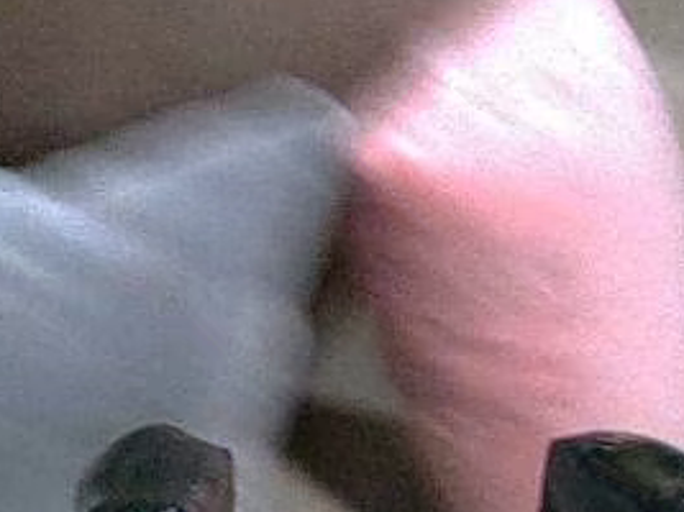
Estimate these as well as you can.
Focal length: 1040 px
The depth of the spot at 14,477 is 13 inches.
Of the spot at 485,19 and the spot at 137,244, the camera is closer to the spot at 137,244.
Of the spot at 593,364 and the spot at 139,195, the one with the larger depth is the spot at 593,364.
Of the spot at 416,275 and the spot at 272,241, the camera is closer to the spot at 272,241.
